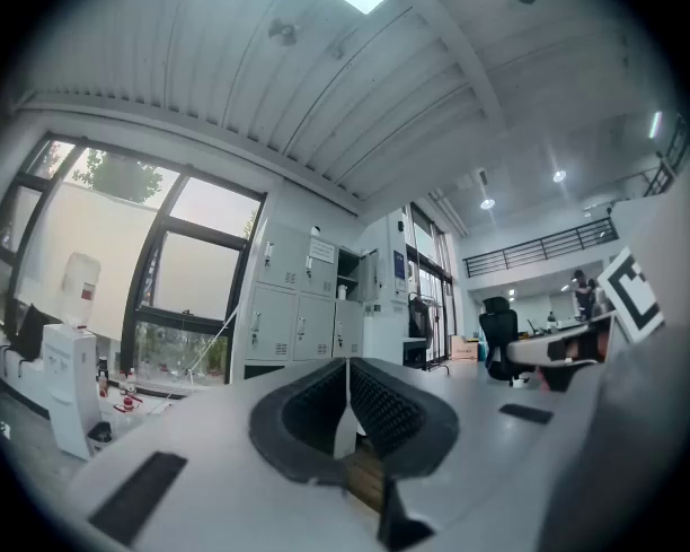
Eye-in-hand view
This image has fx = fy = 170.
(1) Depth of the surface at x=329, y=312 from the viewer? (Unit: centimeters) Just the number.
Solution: 121.9
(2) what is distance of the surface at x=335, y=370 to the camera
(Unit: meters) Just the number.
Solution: 0.094
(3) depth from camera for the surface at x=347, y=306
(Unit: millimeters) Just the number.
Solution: 1324
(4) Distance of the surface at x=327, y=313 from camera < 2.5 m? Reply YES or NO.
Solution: YES
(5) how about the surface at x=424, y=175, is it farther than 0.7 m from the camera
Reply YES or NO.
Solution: YES
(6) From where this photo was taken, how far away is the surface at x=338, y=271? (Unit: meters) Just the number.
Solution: 1.647
